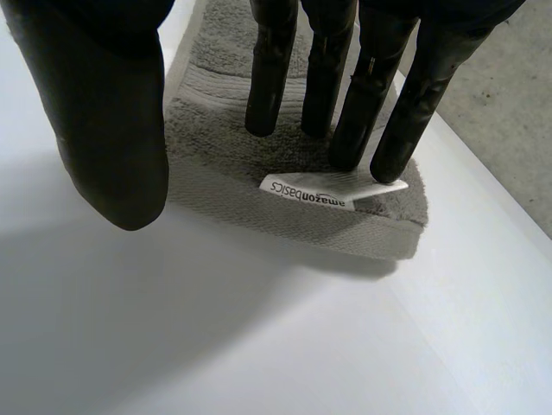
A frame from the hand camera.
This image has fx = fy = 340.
in the picture how much farther away the spot at [483, 94] is than the spot at [148, 243]
(Unit: millimetres)
377 millimetres.
Relative to the camera, is the spot at [197, 383] farther off than the spot at [531, 123]?
No.
i need the depth for the spot at [142, 307]
(Unit: millimetres)
197 millimetres.
Looking at this photo, what's the depth of the spot at [80, 369] in millimetres?
170 millimetres.
